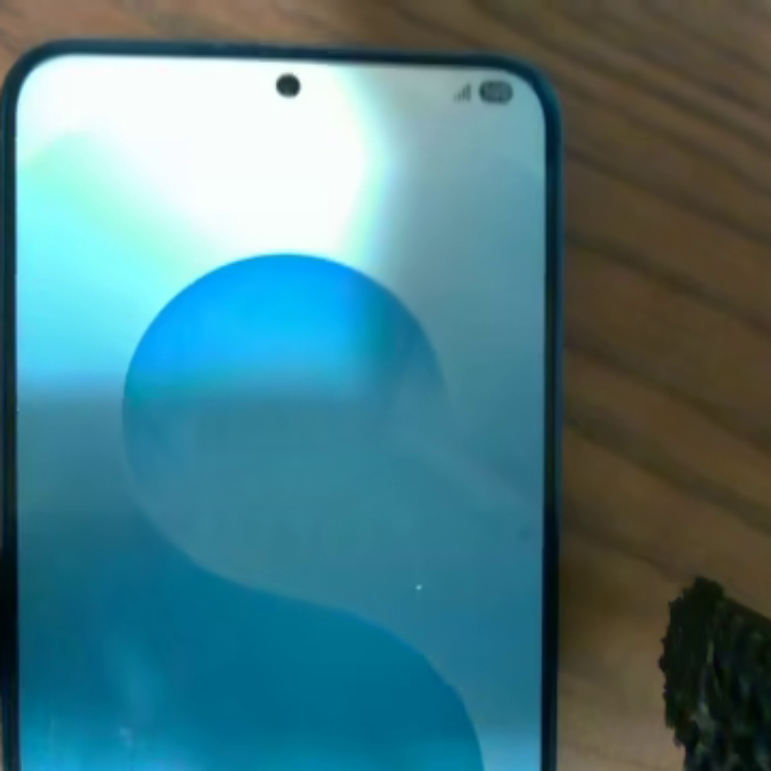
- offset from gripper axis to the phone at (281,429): left by 0.01 meters / up by 0.03 meters
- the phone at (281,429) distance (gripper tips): 0.03 meters
